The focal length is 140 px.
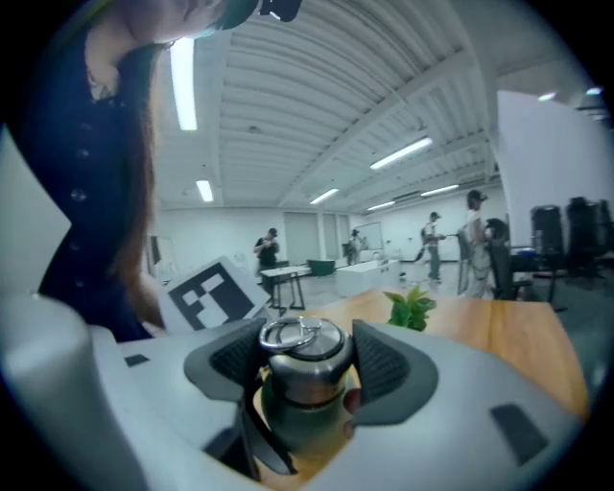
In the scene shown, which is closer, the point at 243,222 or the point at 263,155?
the point at 263,155

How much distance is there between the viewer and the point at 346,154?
108.47 inches

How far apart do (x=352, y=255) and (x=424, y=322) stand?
463.4 cm

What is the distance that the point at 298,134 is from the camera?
83.61 inches

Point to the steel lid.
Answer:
(299,350)

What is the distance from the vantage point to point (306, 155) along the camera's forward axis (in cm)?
277.1

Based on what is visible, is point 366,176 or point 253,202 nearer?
point 366,176

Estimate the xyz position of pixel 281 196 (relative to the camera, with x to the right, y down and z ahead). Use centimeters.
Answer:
(-88.5, -174.7, 464.8)

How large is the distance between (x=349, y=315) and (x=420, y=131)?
11.183 feet

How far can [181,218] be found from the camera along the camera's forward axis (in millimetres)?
3679

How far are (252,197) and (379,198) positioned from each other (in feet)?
15.216

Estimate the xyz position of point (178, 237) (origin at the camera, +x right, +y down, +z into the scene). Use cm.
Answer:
(-399.6, -33.5, 360.2)

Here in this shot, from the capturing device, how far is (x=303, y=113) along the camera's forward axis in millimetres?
1677

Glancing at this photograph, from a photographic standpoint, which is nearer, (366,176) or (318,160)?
(318,160)

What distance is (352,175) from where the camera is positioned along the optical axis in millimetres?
3719

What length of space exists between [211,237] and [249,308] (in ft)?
16.473

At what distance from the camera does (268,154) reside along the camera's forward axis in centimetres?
254.8

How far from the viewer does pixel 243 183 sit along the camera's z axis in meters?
3.445
